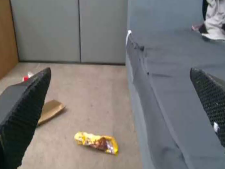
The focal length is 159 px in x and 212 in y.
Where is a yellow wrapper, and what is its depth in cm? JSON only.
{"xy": [96, 142], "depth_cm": 69.9}
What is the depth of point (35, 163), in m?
0.649
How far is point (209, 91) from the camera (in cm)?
9.8
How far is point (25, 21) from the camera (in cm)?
140.5
